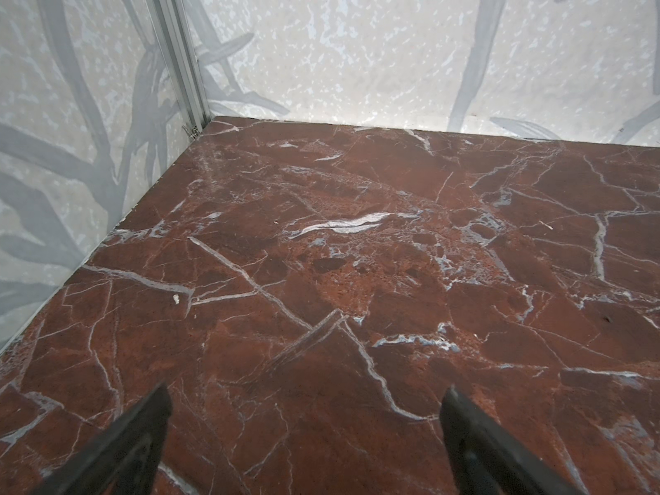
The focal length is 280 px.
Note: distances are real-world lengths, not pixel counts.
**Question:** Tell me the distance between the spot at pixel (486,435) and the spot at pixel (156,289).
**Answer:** about 0.221 m

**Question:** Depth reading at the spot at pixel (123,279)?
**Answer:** about 0.212 m

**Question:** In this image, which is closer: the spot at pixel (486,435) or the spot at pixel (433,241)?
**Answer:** the spot at pixel (486,435)

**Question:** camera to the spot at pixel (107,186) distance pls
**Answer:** about 0.298 m

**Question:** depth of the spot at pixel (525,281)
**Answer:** about 0.230 m

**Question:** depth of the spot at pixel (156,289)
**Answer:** about 0.207 m

